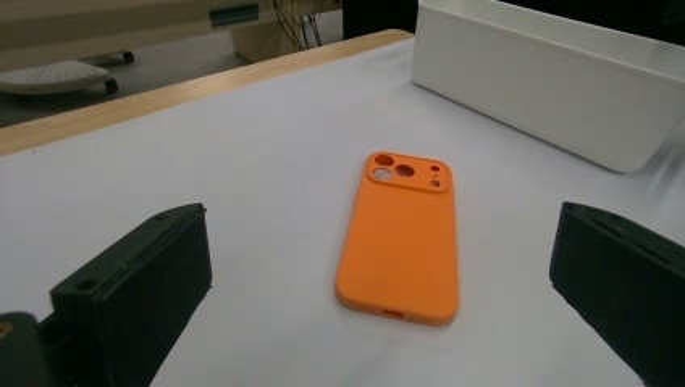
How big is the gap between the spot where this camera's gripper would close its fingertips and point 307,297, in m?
0.122

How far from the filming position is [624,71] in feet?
0.931

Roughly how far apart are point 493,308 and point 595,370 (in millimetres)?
58

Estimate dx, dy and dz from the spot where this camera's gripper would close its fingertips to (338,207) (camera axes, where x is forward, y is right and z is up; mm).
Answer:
(164, -13, -3)

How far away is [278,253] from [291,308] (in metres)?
0.043

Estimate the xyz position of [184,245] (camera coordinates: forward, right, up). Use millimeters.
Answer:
(79, -36, -12)

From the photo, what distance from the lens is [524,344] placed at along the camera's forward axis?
201 millimetres

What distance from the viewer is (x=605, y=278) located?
0.064m

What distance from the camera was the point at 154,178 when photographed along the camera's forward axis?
0.291 meters

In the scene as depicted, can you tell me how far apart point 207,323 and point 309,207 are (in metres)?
0.111

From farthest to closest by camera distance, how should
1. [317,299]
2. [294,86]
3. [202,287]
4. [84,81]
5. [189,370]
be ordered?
[84,81] > [294,86] > [317,299] > [189,370] > [202,287]

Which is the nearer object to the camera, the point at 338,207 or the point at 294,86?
the point at 338,207

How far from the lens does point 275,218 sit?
0.264 m

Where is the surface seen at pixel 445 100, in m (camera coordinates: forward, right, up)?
(0.419, 0.122, 0.112)

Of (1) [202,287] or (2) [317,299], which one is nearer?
(1) [202,287]

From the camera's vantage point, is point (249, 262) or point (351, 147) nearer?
point (249, 262)

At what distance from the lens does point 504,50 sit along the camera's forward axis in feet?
1.128

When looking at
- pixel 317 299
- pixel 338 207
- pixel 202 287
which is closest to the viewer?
pixel 202 287

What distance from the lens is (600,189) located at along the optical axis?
311mm

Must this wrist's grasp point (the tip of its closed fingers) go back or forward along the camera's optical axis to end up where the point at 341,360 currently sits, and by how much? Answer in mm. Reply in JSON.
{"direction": "forward", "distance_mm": 75}

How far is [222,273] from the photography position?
22.6cm

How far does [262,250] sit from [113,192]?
0.136 m

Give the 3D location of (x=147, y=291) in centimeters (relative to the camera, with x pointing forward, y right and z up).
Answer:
(6.7, -3.7, -1.9)

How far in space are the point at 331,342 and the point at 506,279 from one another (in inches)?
4.90

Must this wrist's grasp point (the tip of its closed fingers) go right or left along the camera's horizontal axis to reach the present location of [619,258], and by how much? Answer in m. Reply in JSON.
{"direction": "right", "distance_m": 0.038}

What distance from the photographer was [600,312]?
0.066 metres

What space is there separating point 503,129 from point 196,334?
1.140 feet
